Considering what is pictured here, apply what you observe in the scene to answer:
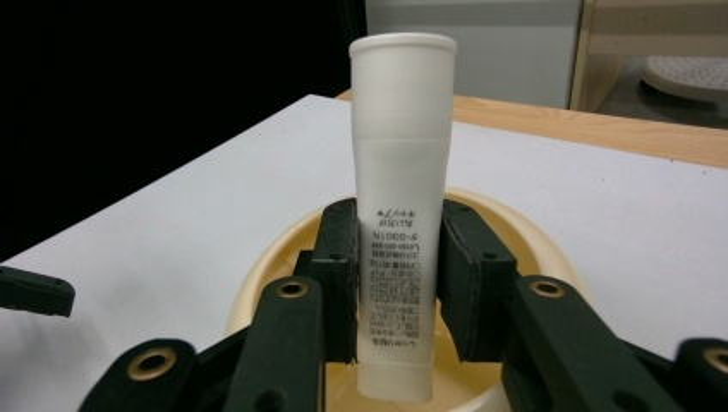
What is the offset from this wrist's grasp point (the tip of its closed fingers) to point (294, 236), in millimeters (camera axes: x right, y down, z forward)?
(-32, 4, 14)

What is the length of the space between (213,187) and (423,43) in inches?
12.89

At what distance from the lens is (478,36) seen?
1.327 meters

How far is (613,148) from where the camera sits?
1.055 ft

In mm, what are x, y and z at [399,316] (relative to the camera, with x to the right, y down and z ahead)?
(9, 27, 89)

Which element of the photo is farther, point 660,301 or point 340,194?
point 340,194

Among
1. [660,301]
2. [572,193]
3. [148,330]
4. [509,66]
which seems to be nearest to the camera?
[660,301]

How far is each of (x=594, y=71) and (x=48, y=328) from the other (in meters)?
1.575

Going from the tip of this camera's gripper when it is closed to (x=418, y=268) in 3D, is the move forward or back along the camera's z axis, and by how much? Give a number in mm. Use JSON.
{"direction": "back", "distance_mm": 24}

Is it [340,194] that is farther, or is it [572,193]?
[340,194]

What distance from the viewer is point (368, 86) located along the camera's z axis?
84mm

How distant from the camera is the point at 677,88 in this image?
4.424ft

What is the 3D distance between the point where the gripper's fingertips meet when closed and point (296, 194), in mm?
225

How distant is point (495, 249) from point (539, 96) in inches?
56.74

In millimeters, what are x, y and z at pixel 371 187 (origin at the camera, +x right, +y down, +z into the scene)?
(2, -4, 87)

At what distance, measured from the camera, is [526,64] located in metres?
1.286

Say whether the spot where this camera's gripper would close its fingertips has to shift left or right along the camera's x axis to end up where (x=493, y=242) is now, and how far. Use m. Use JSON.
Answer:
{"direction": "right", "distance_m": 0.019}

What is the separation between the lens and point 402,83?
0.081 m

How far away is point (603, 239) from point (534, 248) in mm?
154

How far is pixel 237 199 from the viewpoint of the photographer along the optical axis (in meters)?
0.340

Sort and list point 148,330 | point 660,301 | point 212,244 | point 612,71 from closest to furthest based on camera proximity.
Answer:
point 660,301 < point 148,330 < point 212,244 < point 612,71

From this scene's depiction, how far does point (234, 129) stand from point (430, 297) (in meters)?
1.263

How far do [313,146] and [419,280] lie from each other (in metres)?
0.319

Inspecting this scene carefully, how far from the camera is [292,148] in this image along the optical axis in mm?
398

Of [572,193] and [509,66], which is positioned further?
[509,66]

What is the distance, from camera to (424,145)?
8.4cm

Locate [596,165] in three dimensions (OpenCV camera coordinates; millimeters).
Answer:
(173, -30, 275)
